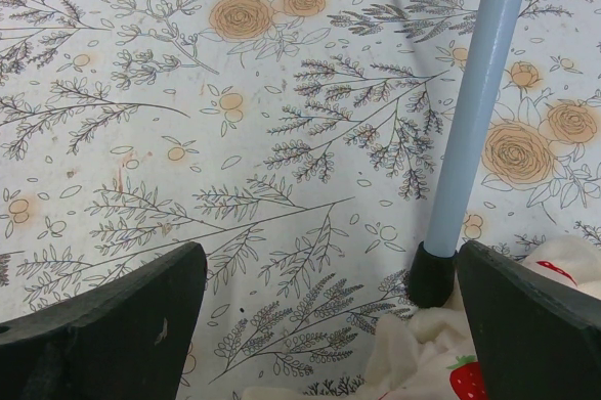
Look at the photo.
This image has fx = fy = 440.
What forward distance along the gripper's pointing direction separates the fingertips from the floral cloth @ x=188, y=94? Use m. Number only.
0.120
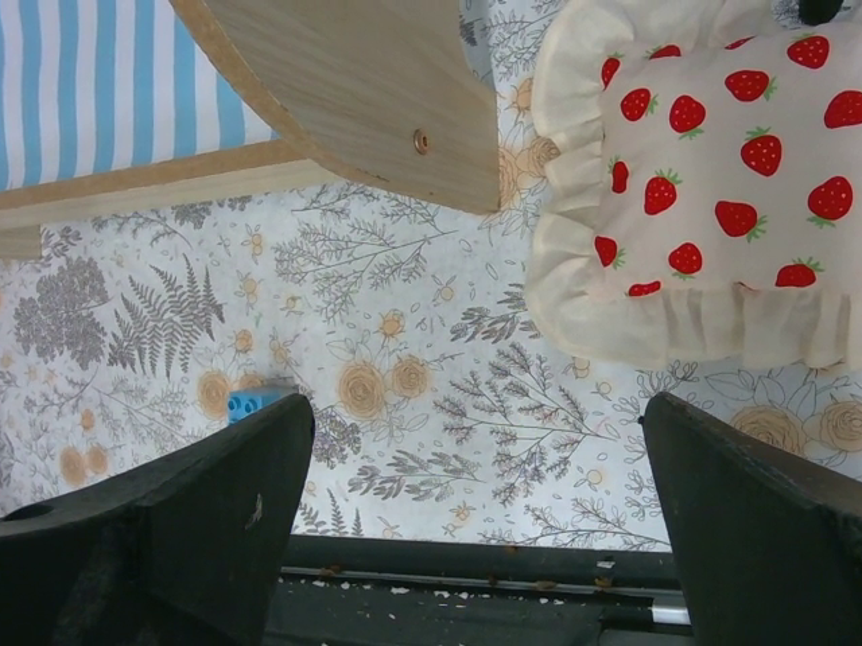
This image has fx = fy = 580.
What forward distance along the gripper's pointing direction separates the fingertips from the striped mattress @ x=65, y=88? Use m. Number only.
0.300
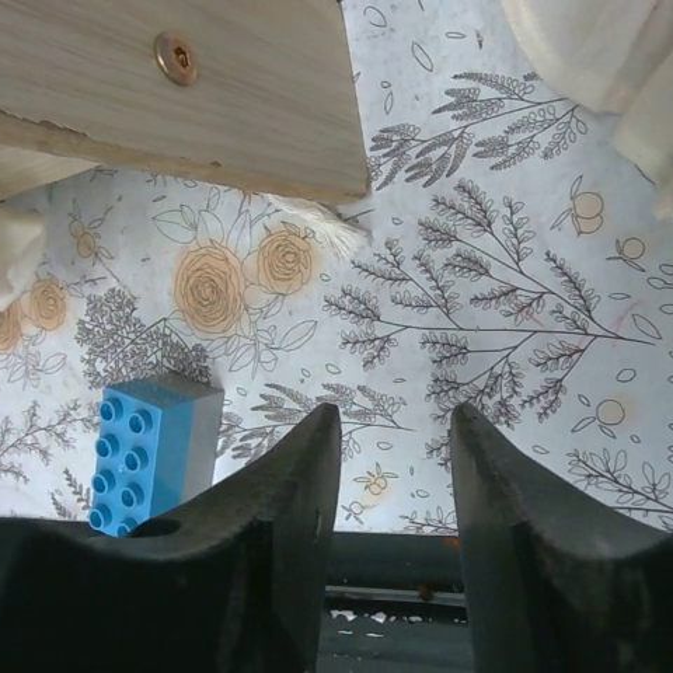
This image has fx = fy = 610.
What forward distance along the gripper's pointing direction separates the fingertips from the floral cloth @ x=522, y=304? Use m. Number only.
0.065
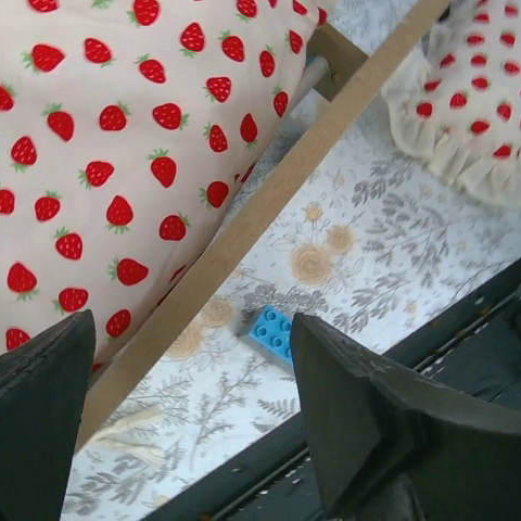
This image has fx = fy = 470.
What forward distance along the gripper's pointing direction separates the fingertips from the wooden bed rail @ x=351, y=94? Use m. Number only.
0.097
